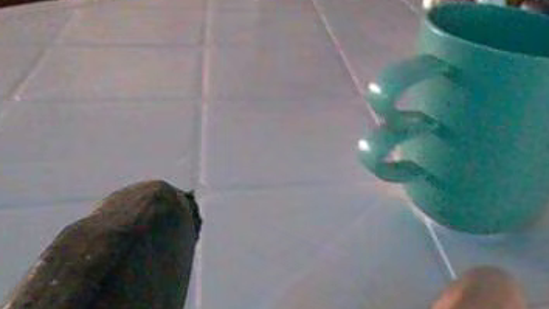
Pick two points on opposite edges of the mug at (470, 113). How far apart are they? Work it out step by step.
Physical span ~ 10.5 cm
Endpoints: (430, 215), (513, 6)
Span in the image = sqrt((513 - 430)**2 + (215 - 6)**2) = 225 px
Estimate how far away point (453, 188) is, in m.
0.271
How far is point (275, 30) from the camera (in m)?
0.525
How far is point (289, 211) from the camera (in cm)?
28.2
